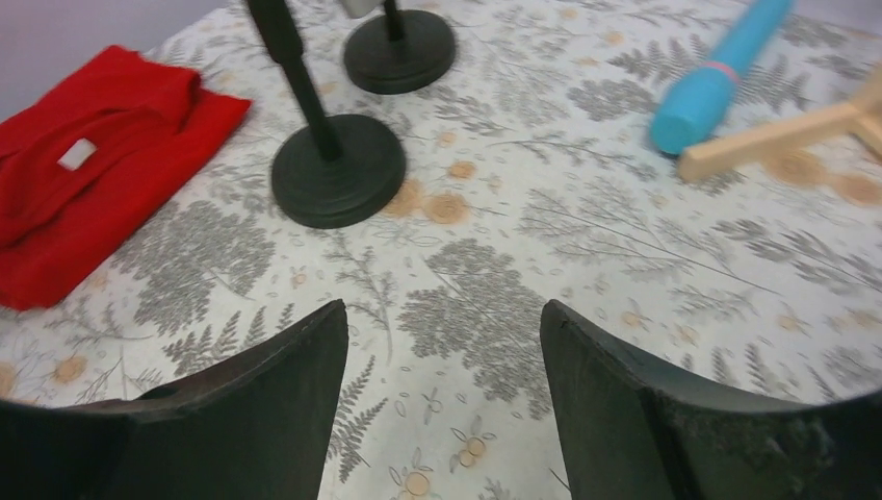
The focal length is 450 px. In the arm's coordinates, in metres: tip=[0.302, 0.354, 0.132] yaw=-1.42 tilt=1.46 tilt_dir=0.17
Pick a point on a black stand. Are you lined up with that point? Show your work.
Black stand: at (338, 164)
Going straight down, the gripper lands at: (472, 410)
Offset right in the picture ≈ -0.093 m
Offset up in the picture ≈ 0.178 m
Picture right, in the arm's axes = (cos(yaw), sin(yaw)) = (cos(-1.42), sin(-1.42)) = (0.150, -0.989)
Picture up, in the arm's axes = (-sin(yaw), cos(yaw)) = (0.989, 0.150)
Move = offset right × picture right + offset up × picture up = -0.093 × (0.150, -0.989) + 0.178 × (0.989, 0.150) = (0.162, 0.119) m
New position = tip + move = (0.302, 0.354) + (0.162, 0.119) = (0.464, 0.473) m
Distance to move = √(0.162² + 0.119²) = 0.201 m
Lined up (within 0.02 m)? 0.201 ≥ 0.02, so no
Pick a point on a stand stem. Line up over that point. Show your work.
Stand stem: at (322, 132)
Going straight down, the gripper lands at: (472, 410)
Offset right in the picture ≈ -0.097 m
Offset up in the picture ≈ 0.182 m
Picture right, in the arm's axes = (cos(yaw), sin(yaw)) = (cos(-1.42), sin(-1.42)) = (0.150, -0.989)
Picture up, in the arm's axes = (-sin(yaw), cos(yaw)) = (0.989, 0.150)
Move = offset right × picture right + offset up × picture up = -0.097 × (0.150, -0.989) + 0.182 × (0.989, 0.150) = (0.165, 0.123) m
New position = tip + move = (0.302, 0.354) + (0.165, 0.123) = (0.467, 0.477) m
Distance to move = √(0.165² + 0.123²) = 0.206 m
Already lined up (within 0.02 m)? 0.206 ≥ 0.02, so no
